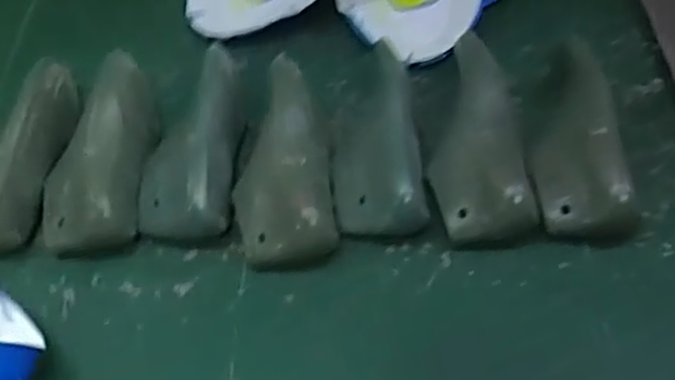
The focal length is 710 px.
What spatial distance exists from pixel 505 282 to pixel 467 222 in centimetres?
6.2

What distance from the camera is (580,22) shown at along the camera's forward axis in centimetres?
80.2

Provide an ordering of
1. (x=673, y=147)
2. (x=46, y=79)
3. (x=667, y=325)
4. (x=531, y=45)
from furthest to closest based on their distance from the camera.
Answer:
(x=531, y=45)
(x=46, y=79)
(x=673, y=147)
(x=667, y=325)

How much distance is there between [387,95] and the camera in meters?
0.67

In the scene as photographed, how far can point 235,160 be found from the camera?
0.72m

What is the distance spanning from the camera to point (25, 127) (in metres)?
0.70

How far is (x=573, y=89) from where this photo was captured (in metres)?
0.66

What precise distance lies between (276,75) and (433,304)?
273 mm

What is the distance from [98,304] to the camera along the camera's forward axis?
64.7 cm

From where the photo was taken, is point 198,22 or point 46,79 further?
point 198,22

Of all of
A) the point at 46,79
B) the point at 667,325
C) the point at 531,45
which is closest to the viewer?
the point at 667,325

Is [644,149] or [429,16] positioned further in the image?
[429,16]

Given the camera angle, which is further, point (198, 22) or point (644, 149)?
point (198, 22)

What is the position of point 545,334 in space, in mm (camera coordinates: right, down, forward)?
(174, 120, 584)

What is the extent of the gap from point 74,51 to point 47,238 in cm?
29.6

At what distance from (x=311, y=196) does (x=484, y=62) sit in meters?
0.22

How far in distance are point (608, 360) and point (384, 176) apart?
245 millimetres

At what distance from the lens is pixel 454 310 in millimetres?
612

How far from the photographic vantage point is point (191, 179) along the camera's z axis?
659 mm

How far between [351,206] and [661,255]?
279 mm

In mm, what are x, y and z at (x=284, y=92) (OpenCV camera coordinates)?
(-51, -95, 692)

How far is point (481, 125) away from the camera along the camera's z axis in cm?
67.0

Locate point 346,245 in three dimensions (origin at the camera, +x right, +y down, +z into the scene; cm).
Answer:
(0.9, 5.1, 65.5)
